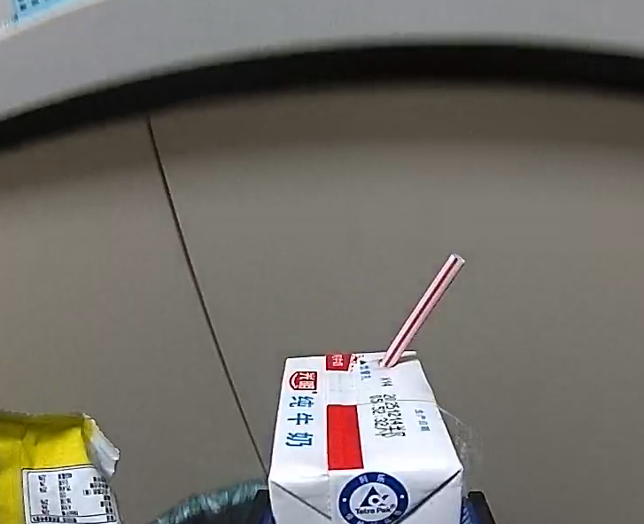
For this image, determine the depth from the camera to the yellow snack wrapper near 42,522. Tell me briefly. Around 158 millimeters.
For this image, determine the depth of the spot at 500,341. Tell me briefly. Around 255 millimeters.
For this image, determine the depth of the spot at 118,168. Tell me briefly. Around 250 millimeters.
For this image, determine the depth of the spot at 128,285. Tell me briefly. Around 292 millimeters.
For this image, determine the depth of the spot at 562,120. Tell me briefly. Around 191 millimeters.
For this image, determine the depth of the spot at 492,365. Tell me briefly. Around 265 millimeters.
